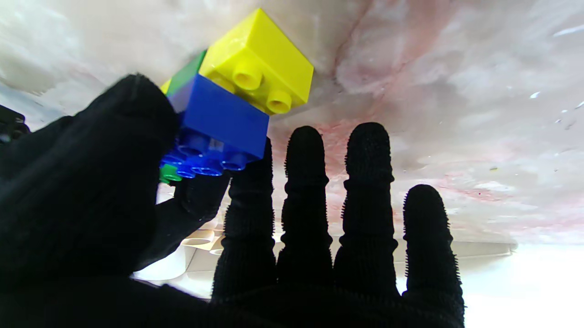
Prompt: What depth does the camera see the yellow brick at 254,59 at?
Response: About 8.4 centimeters.

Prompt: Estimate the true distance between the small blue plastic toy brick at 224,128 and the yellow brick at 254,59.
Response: About 2.7 centimeters.

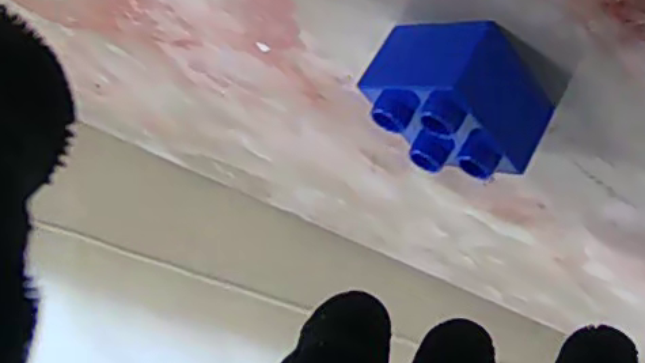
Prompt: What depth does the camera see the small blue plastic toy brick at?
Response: About 15.7 centimeters.

